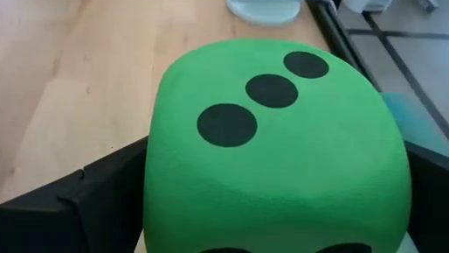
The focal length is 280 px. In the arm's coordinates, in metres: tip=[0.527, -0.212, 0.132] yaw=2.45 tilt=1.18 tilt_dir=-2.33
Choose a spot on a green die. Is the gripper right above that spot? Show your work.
Green die: at (278, 168)
Going straight down, the gripper lands at: (266, 145)
Gap right in the image ≈ -0.005 m (as if seen from straight overhead; perspective puts the point's pixel right of the landing spot)
Gap up in the image ≈ -0.029 m
Image right, in the arm's axes = (cos(yaw), sin(yaw)) = (cos(2.45), sin(2.45)) = (-0.770, 0.638)
Image up, in the arm's axes = (-sin(yaw), cos(yaw)) = (-0.638, -0.770)
Move = gap right · image right + gap up · image up = -0.005 · (-0.770, 0.638) + (-0.029) · (-0.638, -0.770) = (0.022, 0.019) m
Goal = tip + move = (0.527, -0.212) + (0.022, 0.019) = (0.549, -0.193) m
Distance to move = √(0.022² + 0.019²) = 0.029 m
Lined up (within 0.02 m)? 0.029 ≥ 0.02, so no
